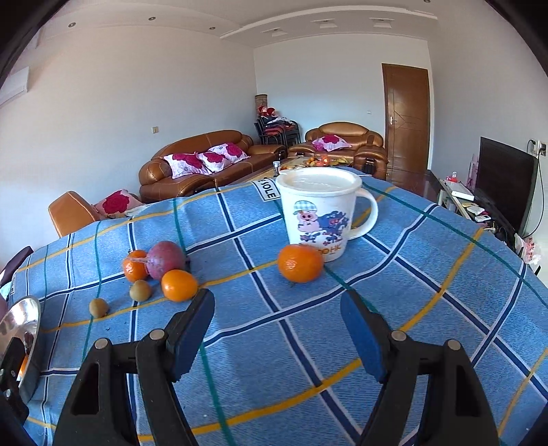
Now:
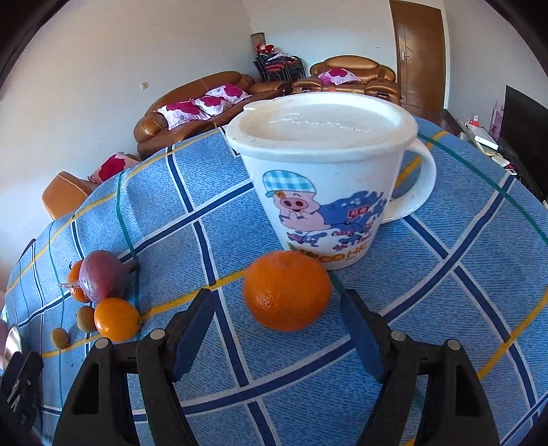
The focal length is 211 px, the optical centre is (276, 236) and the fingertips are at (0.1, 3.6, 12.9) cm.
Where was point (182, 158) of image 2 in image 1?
[229, 197]
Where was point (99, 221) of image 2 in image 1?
[157, 226]
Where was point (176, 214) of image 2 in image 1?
[222, 231]
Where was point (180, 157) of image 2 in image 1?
[227, 196]
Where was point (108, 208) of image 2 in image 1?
[166, 219]
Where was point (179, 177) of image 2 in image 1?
[226, 209]
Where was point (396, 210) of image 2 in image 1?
[358, 232]
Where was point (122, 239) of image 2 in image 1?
[177, 242]
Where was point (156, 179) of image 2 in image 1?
[209, 207]
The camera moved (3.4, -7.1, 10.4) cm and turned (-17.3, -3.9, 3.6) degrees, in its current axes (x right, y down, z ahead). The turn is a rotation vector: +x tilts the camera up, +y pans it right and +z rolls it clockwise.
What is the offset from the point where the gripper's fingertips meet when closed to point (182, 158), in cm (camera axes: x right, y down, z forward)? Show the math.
Same point in image 1: (229, 197)
Lens distortion: too large to triangulate
Depth by eye ≈ 18.5 cm
Right of the camera ≈ -9.3 cm
Down from the camera ≈ -7.7 cm
Offset = (right, down, depth) - fingertips = (-9.3, -7.7, 18.5) - (0.1, 3.6, 12.9) = (-9.4, -11.3, 5.6) cm
Between the fingers? no
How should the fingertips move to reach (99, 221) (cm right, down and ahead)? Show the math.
Same point in image 1: (157, 226)
Lens distortion: too large to triangulate
Depth by eye ≈ 17.2 cm
Right of the camera ≈ -19.6 cm
Down from the camera ≈ -1.7 cm
Offset = (right, down, depth) - fingertips = (-19.6, -1.7, 17.2) - (0.1, 3.6, 12.9) = (-19.7, -5.3, 4.3) cm
Between the fingers? no
